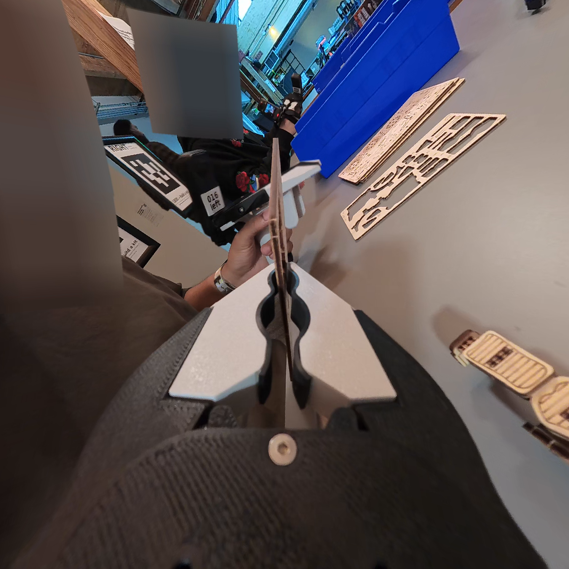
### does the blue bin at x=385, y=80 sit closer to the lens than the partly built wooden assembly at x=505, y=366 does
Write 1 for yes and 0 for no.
0

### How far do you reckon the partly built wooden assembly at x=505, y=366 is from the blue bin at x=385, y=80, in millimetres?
474 mm

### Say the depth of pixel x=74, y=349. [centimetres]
21.3 cm

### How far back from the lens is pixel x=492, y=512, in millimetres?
45 mm

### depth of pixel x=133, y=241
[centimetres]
72.0 cm

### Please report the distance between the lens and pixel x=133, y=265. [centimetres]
33.7 cm

